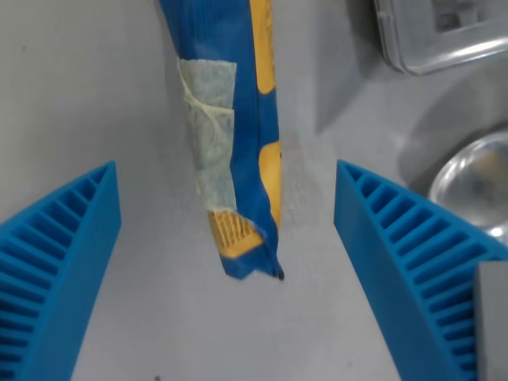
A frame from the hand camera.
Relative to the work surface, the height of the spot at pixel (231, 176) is 4 cm.
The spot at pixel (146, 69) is 0 cm above the work surface.
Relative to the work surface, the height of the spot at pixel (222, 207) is 4 cm.
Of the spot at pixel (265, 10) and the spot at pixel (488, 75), the spot at pixel (488, 75) is lower.
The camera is 22 cm above the work surface.
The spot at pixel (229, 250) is 4 cm above the work surface.
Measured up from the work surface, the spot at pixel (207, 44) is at 4 cm.
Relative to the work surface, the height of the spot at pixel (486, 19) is 2 cm.
